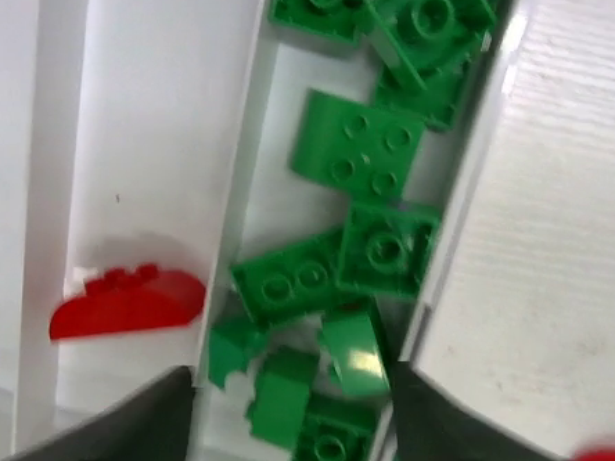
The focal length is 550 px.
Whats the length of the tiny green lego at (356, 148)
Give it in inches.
1.7 in.
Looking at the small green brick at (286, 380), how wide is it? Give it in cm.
2.3 cm.
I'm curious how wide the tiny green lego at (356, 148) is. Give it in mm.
31 mm.
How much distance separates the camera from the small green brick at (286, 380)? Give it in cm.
22.0 cm.
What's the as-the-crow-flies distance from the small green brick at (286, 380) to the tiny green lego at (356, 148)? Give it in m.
0.093 m.
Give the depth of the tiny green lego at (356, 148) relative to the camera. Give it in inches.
7.8 in.
